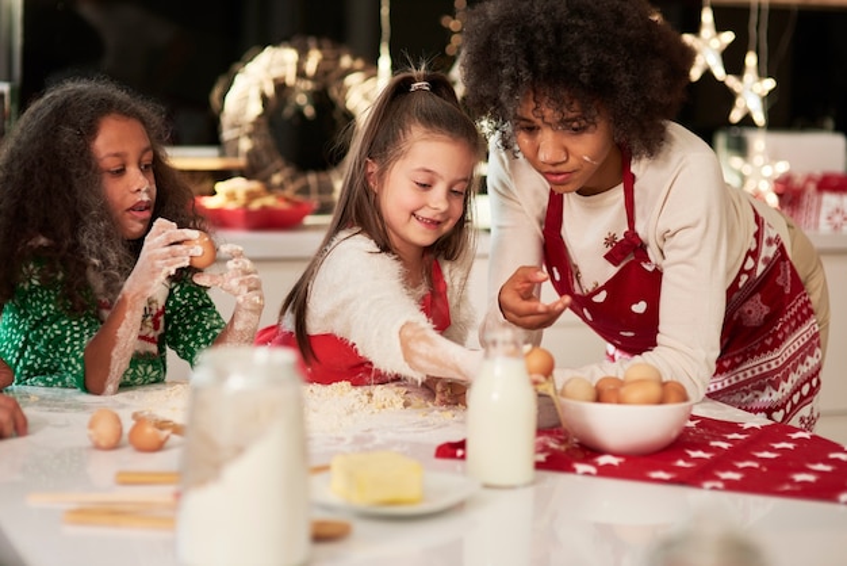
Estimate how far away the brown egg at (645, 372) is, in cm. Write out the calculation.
Edge pixels: (622, 377), (661, 377)
True size ≈ 5.2 cm
Size in the image = 661 − 622 = 39 px
Focal length ≈ 1760 px
Depth = focal length × true size ÷ size in the image = 1760 × 5.2 ÷ 39 = 234.7 cm
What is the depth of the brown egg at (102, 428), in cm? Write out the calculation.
Edge pixels: (104, 407), (104, 449)
True size ≈ 5.5 cm
Size in the image = 449 − 407 = 42 px
Depth = focal length × true size ÷ size in the image = 1760 × 5.5 ÷ 42 = 230.5 cm
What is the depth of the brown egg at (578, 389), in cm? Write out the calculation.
Edge pixels: (561, 386), (597, 394)
True size ≈ 4.8 cm
Size in the image = √((597 − 561)² + (394 − 386)²) = 37 px
Depth = focal length × true size ÷ size in the image = 1760 × 4.8 ÷ 37 = 228.3 cm
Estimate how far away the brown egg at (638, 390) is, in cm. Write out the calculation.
Edge pixels: (619, 392), (663, 392)
True size ≈ 5.8 cm
Size in the image = 663 − 619 = 44 px
Depth = focal length × true size ÷ size in the image = 1760 × 5.8 ÷ 44 = 232.0 cm
